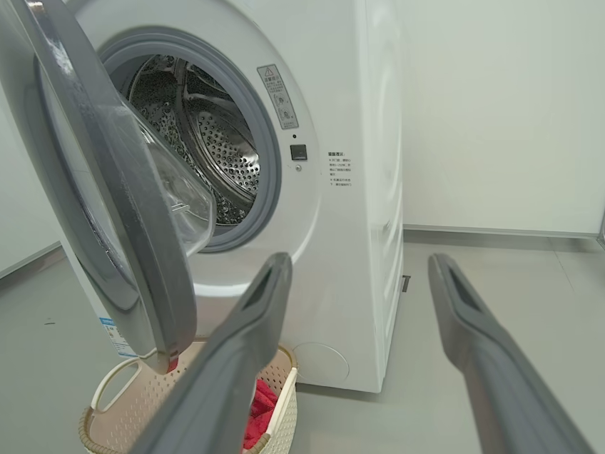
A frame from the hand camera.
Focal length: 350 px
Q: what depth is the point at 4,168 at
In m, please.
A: It's 1.19 m away.
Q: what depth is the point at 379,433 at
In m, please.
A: It's 0.55 m away.
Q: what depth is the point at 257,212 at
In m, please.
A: It's 0.55 m away.
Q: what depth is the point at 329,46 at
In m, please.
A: It's 0.42 m away.
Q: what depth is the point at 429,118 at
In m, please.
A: It's 1.01 m away.
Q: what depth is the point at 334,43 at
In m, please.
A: It's 0.42 m away.
